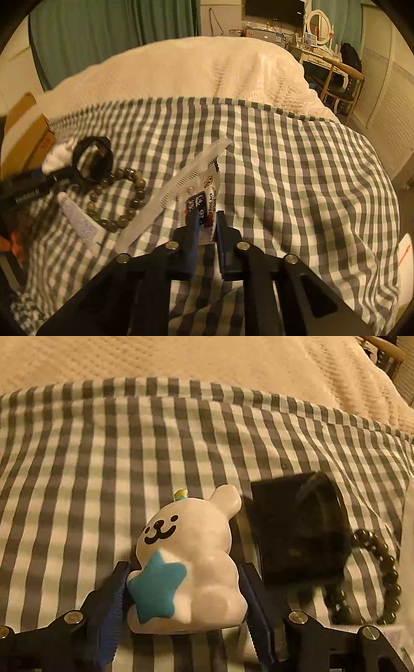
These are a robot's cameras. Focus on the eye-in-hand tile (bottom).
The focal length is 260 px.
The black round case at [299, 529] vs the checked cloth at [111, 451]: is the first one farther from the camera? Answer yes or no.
no
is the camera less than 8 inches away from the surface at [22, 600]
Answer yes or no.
yes
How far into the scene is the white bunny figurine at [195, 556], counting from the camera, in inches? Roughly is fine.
The white bunny figurine at [195, 556] lies at roughly 3 inches from the camera.
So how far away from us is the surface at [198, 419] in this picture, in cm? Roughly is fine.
Measured from the camera, the surface at [198, 419] is 19 centimeters away.
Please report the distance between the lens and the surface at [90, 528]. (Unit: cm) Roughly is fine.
From the lens, the surface at [90, 528] is about 13 centimeters away.
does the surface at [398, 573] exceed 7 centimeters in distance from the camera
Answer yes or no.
yes
